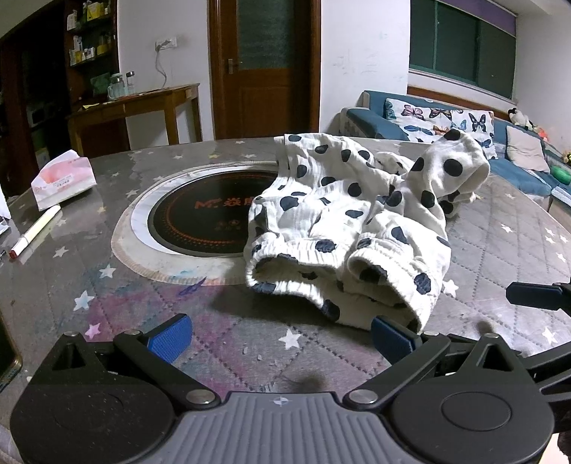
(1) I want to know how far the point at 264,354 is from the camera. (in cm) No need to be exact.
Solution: 17 cm
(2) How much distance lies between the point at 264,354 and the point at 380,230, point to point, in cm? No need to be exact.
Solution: 13 cm
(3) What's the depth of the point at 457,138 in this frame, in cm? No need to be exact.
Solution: 27 cm
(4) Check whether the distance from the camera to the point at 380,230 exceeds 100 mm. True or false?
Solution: true
